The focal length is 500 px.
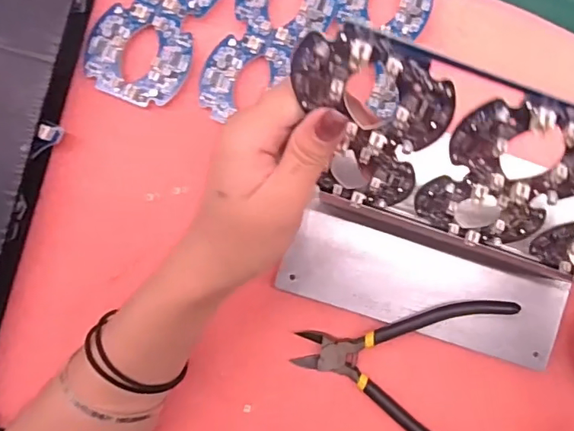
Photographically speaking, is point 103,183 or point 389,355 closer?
point 389,355

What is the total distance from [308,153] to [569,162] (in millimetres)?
113

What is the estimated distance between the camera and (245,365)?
14.12 inches

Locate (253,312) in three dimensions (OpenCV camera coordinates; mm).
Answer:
(-19, 67, 355)

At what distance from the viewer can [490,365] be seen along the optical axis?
0.335 metres

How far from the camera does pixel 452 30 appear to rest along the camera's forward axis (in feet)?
1.151

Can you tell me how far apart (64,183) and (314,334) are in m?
0.198

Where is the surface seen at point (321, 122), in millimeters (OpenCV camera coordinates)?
(17, -40, 216)

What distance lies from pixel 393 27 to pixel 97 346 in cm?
27.3

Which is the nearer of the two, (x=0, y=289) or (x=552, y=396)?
(x=552, y=396)

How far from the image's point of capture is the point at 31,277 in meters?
0.388

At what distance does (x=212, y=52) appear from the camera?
36.6 centimetres

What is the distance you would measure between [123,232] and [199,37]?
145 mm

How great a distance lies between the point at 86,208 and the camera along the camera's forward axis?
383mm

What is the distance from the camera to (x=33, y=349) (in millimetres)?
392

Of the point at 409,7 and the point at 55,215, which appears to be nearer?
the point at 409,7

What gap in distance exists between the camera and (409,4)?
34.4cm

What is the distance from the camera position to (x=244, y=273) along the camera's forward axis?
264 millimetres

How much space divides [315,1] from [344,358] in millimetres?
251

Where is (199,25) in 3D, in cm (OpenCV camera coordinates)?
(-5.5, -13.2, 36.8)

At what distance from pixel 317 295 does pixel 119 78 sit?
0.656 ft
